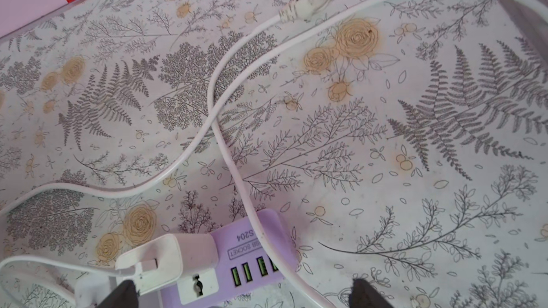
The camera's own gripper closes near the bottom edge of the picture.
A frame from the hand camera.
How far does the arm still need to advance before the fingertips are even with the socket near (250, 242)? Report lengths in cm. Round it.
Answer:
9 centimeters
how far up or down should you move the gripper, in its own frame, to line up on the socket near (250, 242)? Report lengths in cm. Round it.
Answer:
down 7 centimeters
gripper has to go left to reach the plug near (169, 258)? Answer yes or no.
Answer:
yes
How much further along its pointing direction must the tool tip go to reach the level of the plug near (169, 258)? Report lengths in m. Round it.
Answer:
0.05 meters
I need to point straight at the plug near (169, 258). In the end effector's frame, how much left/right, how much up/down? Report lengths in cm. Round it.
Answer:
left 4 centimeters; down 4 centimeters
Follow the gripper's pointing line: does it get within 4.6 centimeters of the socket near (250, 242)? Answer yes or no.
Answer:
no
